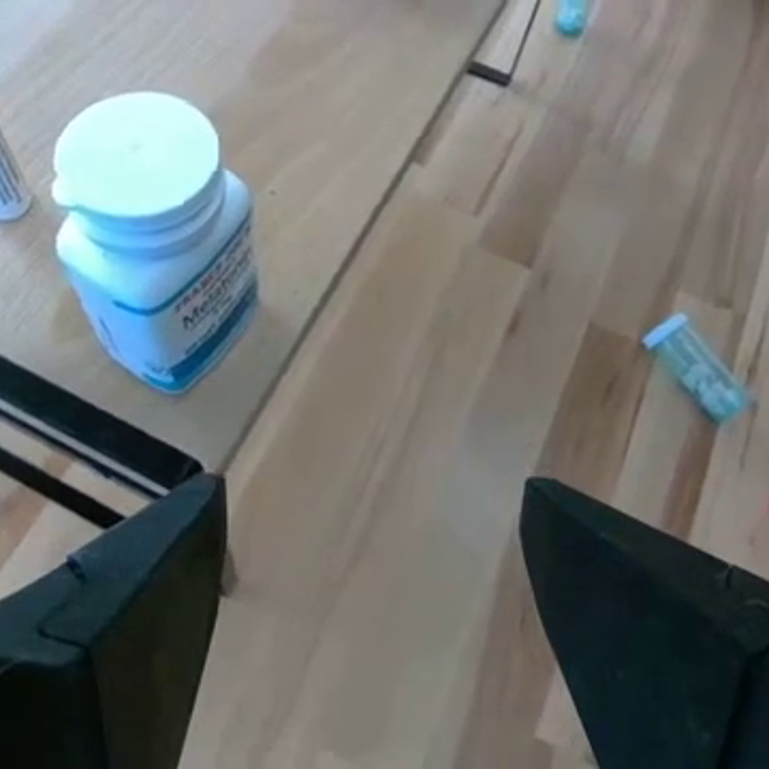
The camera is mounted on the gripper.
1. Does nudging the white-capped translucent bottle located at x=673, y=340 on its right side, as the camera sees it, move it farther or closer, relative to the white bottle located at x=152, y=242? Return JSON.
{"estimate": "closer"}
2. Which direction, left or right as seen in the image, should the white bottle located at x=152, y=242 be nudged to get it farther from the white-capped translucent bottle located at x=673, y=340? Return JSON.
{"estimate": "left"}
